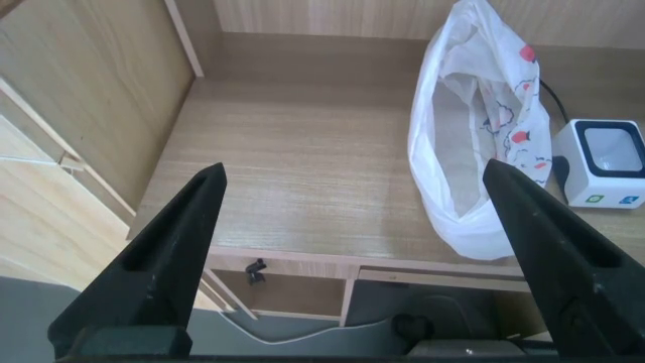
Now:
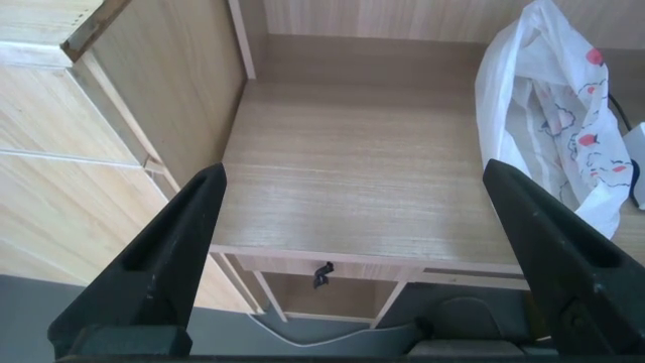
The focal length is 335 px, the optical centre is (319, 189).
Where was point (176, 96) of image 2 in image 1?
[98, 93]
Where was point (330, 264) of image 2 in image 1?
[260, 261]
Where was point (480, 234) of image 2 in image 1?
[408, 231]
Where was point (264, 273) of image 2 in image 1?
[214, 271]
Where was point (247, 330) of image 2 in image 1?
[219, 328]
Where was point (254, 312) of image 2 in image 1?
[222, 309]
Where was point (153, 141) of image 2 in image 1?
[68, 138]
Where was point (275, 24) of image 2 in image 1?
[228, 22]
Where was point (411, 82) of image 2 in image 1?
[359, 79]
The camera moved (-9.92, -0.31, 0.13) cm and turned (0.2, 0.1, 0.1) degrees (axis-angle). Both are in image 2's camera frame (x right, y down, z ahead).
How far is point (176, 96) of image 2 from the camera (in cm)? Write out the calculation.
In image 1: (98, 93)
Lens distortion: small
Corrected for the turn = (98, 93) rotated by (-0.2, -0.1, -0.1) degrees = (97, 95)
Disparity in x = 97 - 176 = -79 px
Pixels from centre = 97 - 319 = -222 px
Depth = (focal length · move right - pixels from centre · move ahead) / disparity = (335 · (-9.92) - (-222) · 0.13) / (-79) = (-3323.2 - (-28.86)) / (-79) = -3294.34 / (-79) = 41.7 cm
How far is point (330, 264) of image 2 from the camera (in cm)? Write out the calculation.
In image 1: (260, 261)
Lens distortion: small
Corrected for the turn = (260, 261) rotated by (-0.2, -0.1, -0.1) degrees = (259, 262)
Disparity in x = 259 - 330 = -71 px
Pixels from centre = 259 - 319 = -60 px
Depth = (focal length · move right - pixels from centre · move ahead) / disparity = (335 · (-9.92) - (-60) · 0.13) / (-71) = (-3323.2 - (-7.8)) / (-71) = -3315.4 / (-71) = 46.7 cm
